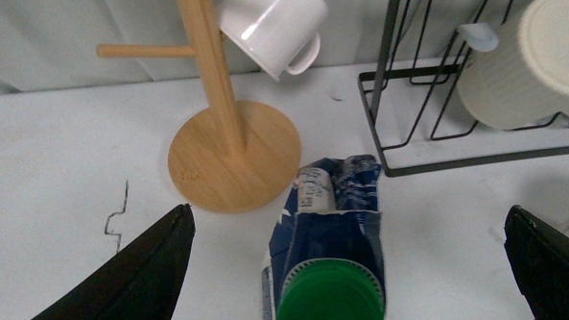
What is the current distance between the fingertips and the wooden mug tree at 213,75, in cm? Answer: 19.8 cm
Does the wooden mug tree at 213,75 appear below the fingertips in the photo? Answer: no
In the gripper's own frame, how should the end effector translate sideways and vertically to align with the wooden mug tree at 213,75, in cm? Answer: left by 7.6 cm; down by 3.5 cm
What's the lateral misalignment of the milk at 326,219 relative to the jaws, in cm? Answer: left by 0.3 cm
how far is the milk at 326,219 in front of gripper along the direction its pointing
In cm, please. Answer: 0.9 cm
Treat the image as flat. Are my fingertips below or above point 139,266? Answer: above
